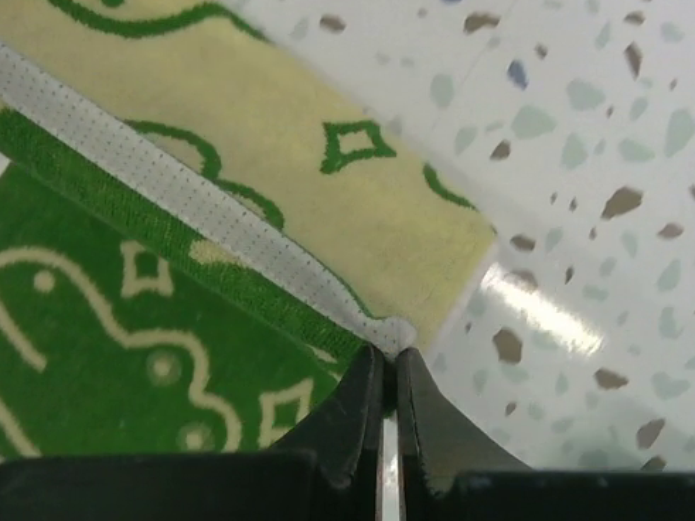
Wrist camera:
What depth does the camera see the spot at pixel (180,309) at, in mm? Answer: about 316 millimeters
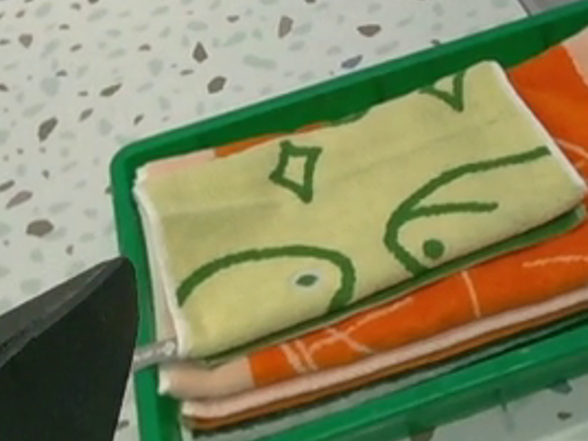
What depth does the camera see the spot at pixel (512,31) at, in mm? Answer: about 569 millimeters
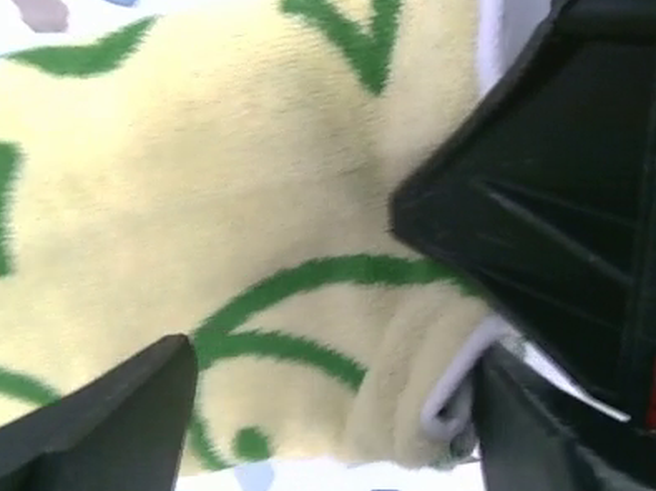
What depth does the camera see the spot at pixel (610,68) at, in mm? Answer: about 94 millimeters
